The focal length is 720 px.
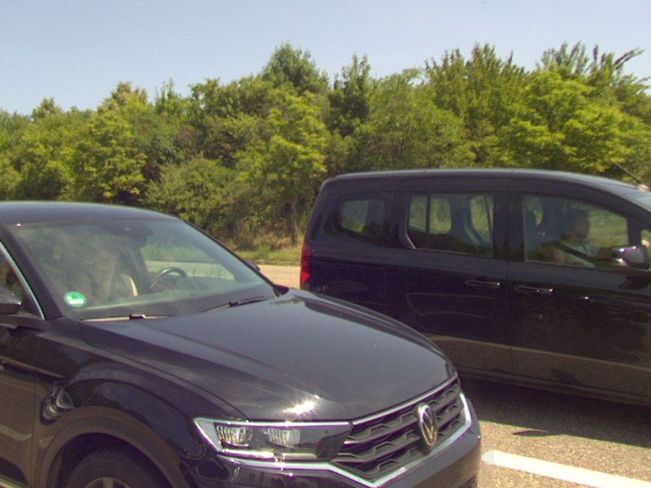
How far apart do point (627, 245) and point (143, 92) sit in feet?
167

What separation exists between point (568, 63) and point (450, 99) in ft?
29.9

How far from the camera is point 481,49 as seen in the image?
3459 centimetres

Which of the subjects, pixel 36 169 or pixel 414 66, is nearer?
pixel 414 66

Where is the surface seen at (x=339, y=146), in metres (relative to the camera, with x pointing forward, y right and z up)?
(30.23, 0.54, 3.92)

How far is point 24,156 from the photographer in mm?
41326

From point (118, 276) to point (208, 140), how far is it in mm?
31322

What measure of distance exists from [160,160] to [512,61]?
55.2 ft

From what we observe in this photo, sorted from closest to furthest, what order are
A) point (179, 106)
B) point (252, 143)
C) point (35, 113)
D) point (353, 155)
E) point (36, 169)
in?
point (353, 155), point (252, 143), point (36, 169), point (179, 106), point (35, 113)

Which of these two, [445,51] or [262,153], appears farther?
[445,51]

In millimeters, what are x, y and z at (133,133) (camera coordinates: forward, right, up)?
(34475, -9453, 5285)

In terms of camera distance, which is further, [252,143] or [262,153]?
[252,143]

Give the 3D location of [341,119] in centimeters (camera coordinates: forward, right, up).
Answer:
(3154, 60, 525)

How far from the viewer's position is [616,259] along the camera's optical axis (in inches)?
208

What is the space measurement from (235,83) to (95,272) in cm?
3357

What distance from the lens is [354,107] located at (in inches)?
1267

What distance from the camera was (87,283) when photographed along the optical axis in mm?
4090

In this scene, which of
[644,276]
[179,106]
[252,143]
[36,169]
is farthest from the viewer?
[179,106]

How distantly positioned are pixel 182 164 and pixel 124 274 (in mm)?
31981

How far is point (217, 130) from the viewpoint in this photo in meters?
34.1

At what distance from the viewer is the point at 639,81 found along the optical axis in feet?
127

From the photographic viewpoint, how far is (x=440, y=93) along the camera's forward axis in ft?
110

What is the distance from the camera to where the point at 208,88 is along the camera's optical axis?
35410mm
